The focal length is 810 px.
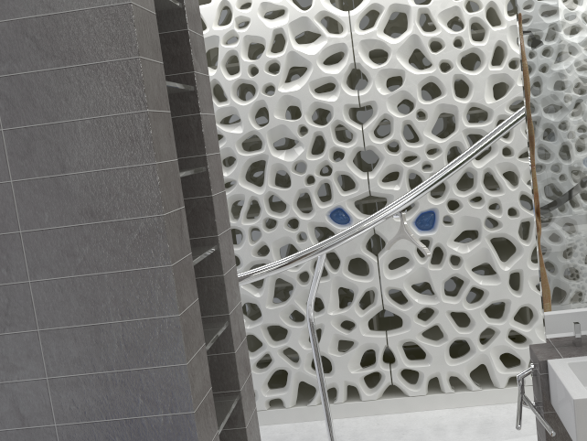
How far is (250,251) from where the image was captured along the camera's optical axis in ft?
16.8

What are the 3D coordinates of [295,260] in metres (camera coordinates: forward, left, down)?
(3.78, -0.01, 0.19)

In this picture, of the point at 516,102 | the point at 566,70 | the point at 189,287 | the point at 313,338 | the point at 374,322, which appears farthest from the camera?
the point at 516,102

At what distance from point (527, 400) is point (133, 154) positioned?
152 cm

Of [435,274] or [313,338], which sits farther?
[435,274]

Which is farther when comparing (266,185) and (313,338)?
(266,185)

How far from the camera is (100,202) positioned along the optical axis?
6.96 feet

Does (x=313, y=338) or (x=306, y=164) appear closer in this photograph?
(x=313, y=338)

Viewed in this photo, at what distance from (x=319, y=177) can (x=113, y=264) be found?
2981mm

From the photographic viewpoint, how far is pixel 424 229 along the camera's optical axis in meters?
5.01

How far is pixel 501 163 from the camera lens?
192 inches

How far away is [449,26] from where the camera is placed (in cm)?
593

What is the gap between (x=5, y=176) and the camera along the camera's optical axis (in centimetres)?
214

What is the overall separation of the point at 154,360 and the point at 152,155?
54 cm

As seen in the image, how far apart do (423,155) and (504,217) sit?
0.62 m

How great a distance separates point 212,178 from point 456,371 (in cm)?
290

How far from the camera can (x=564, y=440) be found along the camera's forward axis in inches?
104

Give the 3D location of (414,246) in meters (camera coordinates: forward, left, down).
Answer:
(5.00, -0.75, 0.16)

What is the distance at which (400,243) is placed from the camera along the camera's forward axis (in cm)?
501

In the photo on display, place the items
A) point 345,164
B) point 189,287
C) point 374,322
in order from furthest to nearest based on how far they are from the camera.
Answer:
point 374,322 → point 345,164 → point 189,287

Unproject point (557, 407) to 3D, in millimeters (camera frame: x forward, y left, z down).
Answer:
(2515, -834, 591)

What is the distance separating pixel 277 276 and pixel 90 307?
3047 millimetres

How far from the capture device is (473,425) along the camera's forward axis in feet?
15.6
